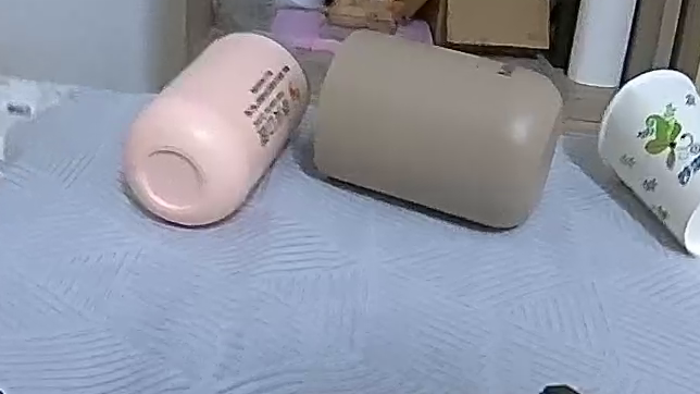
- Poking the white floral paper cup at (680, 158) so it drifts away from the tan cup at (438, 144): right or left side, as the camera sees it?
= left
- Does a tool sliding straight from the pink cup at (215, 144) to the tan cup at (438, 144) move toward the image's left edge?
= no
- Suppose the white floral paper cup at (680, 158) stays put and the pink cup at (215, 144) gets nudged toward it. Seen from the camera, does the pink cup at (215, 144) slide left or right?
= right
